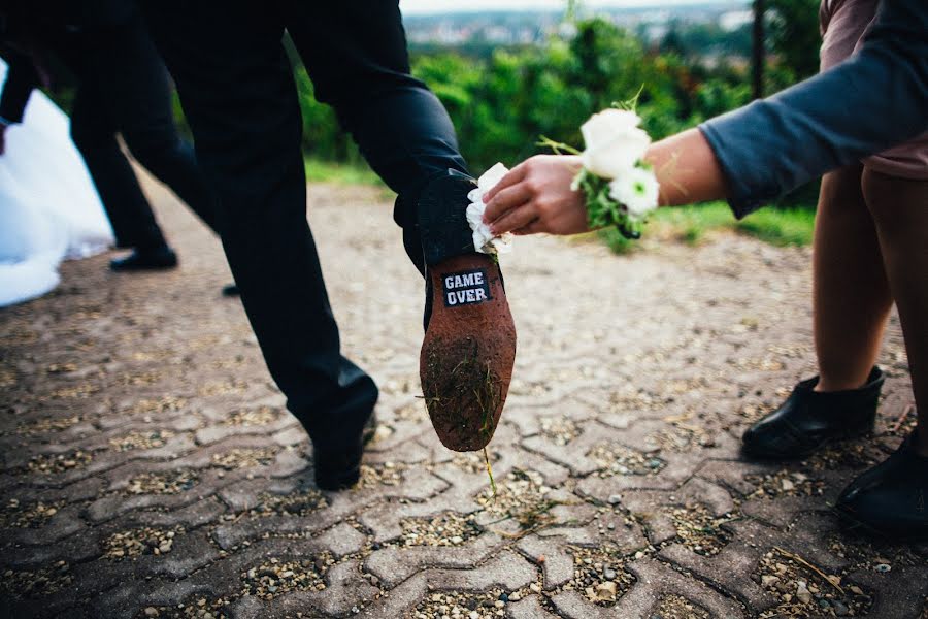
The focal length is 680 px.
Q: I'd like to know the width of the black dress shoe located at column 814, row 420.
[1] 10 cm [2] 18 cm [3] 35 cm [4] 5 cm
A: [1]
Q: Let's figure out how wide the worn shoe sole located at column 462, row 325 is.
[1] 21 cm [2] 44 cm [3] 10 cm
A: [3]
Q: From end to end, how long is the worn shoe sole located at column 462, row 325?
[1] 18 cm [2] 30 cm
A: [2]
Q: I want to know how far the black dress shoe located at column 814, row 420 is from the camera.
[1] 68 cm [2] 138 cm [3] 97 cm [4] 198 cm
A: [3]
